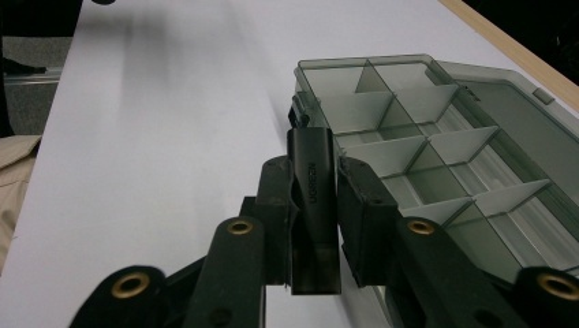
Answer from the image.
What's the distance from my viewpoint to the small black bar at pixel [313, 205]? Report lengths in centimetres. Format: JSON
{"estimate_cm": 8.9}

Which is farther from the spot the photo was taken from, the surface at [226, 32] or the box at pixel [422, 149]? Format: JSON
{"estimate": "surface at [226, 32]"}

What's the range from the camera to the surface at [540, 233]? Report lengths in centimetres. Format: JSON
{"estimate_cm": 20.4}

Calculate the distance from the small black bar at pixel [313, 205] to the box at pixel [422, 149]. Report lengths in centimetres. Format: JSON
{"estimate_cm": 14.4}

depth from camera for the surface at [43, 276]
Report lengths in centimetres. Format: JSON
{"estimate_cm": 16.0}

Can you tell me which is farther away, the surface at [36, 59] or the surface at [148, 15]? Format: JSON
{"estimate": "surface at [36, 59]"}

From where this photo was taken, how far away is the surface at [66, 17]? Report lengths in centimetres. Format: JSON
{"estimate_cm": 142.8}

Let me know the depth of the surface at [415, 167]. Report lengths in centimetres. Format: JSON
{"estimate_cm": 21.5}

